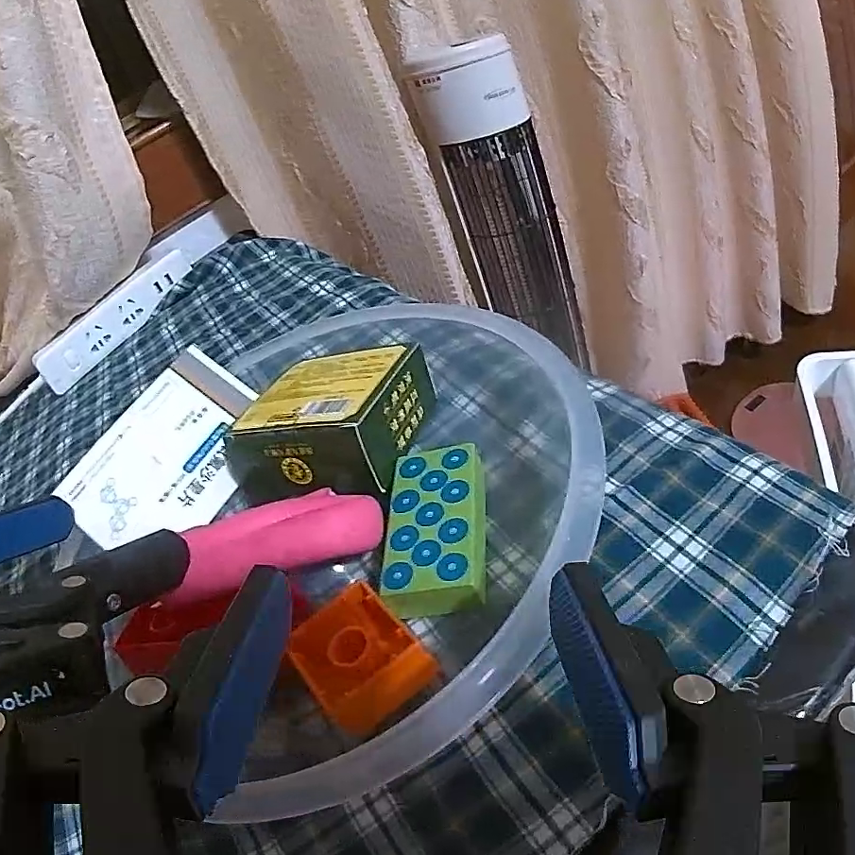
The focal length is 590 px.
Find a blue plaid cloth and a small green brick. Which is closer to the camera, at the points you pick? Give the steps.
Blue plaid cloth: at (711, 534), depth ≈ 15.7 cm
Small green brick: at (433, 538), depth ≈ 18.1 cm
Comparison: 15.7 < 18.1
Closer to the camera: blue plaid cloth
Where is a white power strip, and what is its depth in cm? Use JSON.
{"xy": [97, 333], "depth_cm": 49.0}
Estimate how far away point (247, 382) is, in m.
0.286
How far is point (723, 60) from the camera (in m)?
0.773
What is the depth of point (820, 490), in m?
0.151
